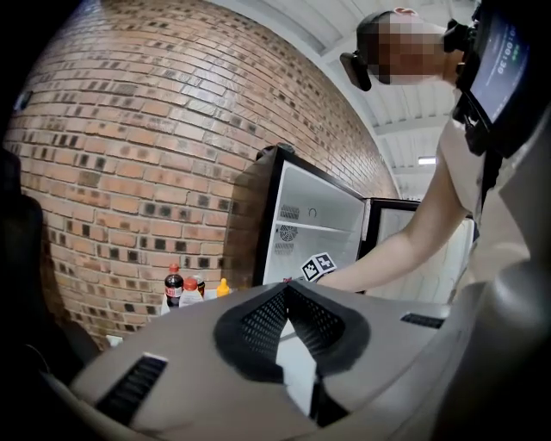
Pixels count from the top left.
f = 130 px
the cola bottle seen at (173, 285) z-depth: 29.0 centimetres
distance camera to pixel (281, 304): 9.3 centimetres
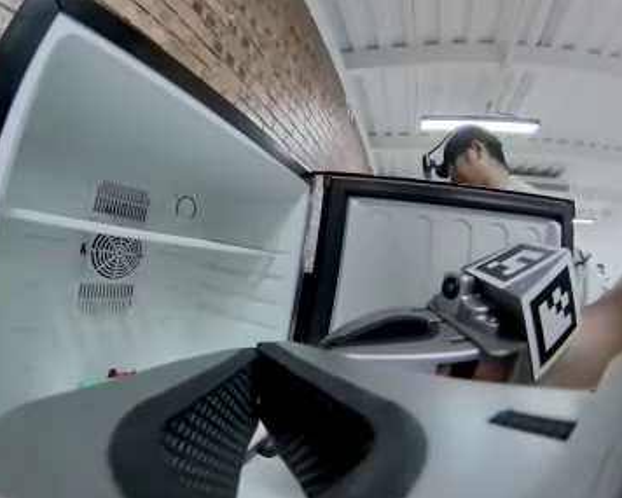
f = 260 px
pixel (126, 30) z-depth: 11.0 centimetres
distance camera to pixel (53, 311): 24.0 centimetres
